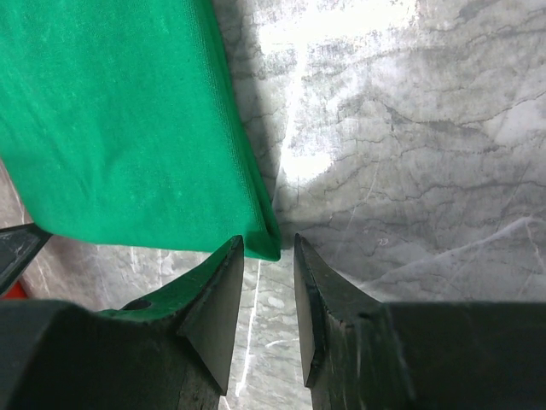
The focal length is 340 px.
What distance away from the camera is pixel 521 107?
89 millimetres

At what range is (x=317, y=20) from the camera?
10.8cm

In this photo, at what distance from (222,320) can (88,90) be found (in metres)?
0.142

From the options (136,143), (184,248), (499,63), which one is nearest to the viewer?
(499,63)

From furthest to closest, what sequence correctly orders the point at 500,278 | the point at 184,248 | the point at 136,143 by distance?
the point at 184,248, the point at 136,143, the point at 500,278

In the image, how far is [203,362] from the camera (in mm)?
78

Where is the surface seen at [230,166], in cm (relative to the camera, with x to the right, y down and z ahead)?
(-2.1, -1.6, 14.5)

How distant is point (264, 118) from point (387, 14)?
5.7 centimetres

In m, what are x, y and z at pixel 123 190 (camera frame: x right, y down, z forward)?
(-0.092, -0.007, 0.197)

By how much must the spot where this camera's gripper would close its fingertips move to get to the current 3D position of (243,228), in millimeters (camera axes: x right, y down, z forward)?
(-12, -7, 9)

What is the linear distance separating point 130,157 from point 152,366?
146mm

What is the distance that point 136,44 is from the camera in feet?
0.463

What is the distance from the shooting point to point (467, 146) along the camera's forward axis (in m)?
0.100

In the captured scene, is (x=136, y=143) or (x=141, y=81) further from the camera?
(x=136, y=143)

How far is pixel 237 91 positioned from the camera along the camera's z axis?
13.6cm

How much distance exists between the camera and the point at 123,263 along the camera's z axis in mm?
256

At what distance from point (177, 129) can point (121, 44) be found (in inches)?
1.69

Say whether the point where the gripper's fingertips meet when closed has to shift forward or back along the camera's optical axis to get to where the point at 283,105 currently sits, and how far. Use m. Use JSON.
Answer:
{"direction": "back", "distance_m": 0.021}

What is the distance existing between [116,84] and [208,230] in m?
0.083

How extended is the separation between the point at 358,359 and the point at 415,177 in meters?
0.082

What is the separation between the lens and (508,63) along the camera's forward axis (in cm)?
8.7

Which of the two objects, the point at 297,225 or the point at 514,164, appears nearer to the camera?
the point at 514,164

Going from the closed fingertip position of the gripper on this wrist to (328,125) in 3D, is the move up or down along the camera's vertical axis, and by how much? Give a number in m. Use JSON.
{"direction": "up", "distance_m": 0.047}

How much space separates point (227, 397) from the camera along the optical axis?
0.254 meters

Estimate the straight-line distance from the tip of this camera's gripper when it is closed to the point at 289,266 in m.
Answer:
0.020

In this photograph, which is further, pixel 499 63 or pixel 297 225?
pixel 297 225

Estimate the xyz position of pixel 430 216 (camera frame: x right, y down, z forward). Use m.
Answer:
(0.052, 0.005, 0.115)
